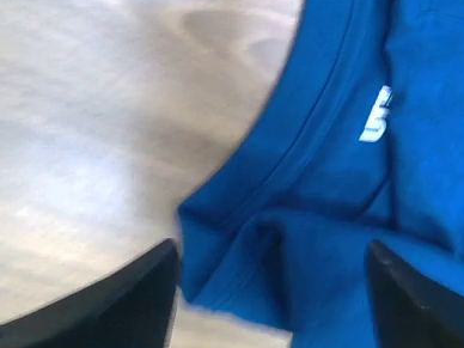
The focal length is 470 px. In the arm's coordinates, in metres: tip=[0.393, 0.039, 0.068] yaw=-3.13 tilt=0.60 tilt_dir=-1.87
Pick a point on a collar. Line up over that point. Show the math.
Collar: at (299, 126)
Spot straight below the gripper: (251, 203)
Gap right in the picture ≈ 0.019 m
Gap up in the picture ≈ 0.032 m
Picture right, in the arm's axes = (cos(yaw), sin(yaw)) = (cos(-3.13), sin(-3.13)) = (-1.000, -0.012)
Picture up, in the arm's axes = (-sin(yaw), cos(yaw)) = (0.012, -1.000)
Move = gap right · picture right + gap up · picture up = 0.019 · (-1.000, -0.012) + 0.032 · (0.012, -1.000) = (-0.019, -0.032) m
New position = tip + move = (0.393, 0.039) + (-0.019, -0.032) = (0.374, 0.007) m
Length of the move = √((-0.019)² + (-0.032)²) = 0.037 m
Lined up already (within 0.02 m)? 0.037 ≥ 0.02, so no
